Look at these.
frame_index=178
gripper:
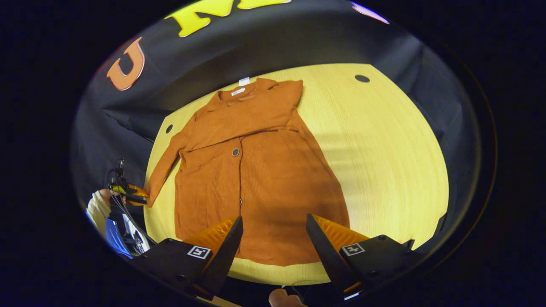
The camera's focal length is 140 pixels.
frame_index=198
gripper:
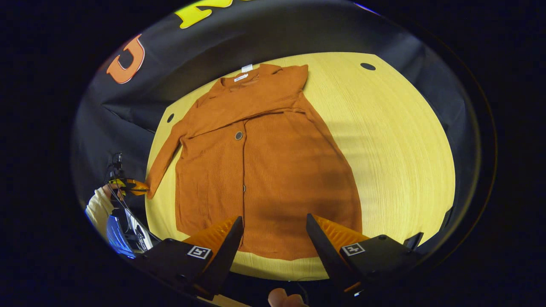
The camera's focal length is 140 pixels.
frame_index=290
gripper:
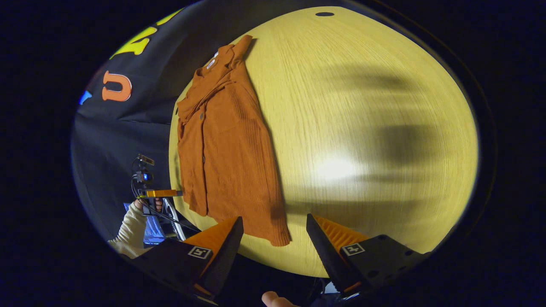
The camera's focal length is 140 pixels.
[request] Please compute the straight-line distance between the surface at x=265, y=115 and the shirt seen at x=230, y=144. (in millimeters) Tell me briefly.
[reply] It's about 91 millimetres.
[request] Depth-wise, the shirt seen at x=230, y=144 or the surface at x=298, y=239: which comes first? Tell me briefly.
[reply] The surface at x=298, y=239 is nearer.
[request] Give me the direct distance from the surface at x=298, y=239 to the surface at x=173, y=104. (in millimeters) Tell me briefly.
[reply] Best guess: 1050 millimetres.
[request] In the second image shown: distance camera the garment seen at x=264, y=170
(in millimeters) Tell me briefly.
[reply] The camera is 259 millimetres from the garment seen at x=264, y=170.
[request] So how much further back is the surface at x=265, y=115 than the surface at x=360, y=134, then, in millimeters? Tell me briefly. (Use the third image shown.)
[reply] Close to 84 millimetres.
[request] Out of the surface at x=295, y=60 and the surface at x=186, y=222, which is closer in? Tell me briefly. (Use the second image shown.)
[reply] The surface at x=186, y=222 is the nearer one.
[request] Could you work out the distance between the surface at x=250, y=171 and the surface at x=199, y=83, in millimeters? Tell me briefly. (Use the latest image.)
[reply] The distance is about 450 millimetres.
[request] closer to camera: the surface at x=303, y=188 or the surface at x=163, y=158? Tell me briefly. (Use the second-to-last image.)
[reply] The closer one is the surface at x=303, y=188.
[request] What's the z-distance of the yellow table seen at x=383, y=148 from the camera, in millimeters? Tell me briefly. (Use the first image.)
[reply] 232 millimetres, roughly.
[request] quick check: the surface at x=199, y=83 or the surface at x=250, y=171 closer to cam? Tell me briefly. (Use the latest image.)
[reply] The surface at x=250, y=171 is in front.
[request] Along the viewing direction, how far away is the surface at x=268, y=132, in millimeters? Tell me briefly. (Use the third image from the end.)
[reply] Around 327 millimetres.
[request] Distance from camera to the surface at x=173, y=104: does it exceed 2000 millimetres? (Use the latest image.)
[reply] No
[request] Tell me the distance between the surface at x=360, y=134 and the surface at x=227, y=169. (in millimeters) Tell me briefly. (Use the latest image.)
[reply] 224 millimetres
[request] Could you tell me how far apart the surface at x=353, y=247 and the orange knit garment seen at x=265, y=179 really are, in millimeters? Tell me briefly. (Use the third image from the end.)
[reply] 230 millimetres
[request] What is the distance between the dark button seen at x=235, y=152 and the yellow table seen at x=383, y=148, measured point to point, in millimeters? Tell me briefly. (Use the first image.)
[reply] Just about 346 millimetres.
